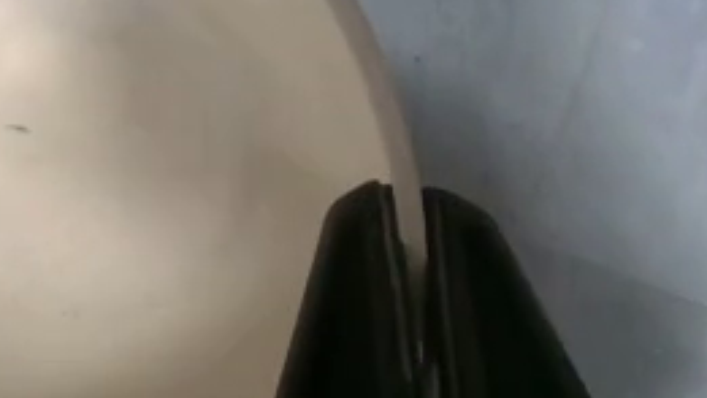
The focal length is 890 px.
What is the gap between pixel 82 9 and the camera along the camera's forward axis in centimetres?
16.3

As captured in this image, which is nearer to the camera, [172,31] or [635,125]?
[172,31]

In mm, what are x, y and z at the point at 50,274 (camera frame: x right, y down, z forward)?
(-59, 15, 170)

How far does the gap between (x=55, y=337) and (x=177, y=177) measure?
3.9 centimetres

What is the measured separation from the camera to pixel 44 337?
168 millimetres

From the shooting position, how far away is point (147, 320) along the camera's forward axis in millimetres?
165

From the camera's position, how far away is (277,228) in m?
0.154

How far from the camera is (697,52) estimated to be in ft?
2.183

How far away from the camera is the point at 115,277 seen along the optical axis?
0.552 ft

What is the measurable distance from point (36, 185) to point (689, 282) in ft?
1.933

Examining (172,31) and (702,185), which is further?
(702,185)

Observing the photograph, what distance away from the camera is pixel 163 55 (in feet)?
0.526

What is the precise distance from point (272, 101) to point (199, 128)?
1.9 centimetres

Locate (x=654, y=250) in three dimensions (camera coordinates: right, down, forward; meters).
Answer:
(0.225, 0.039, 0.670)

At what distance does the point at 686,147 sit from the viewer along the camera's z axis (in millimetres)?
667

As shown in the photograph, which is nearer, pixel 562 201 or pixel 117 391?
pixel 117 391

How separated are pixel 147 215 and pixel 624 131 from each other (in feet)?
1.845

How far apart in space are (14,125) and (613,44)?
1.880ft

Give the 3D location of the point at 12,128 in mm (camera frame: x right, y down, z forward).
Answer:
(-66, -13, 171)

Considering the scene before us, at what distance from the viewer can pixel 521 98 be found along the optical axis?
2.238 ft
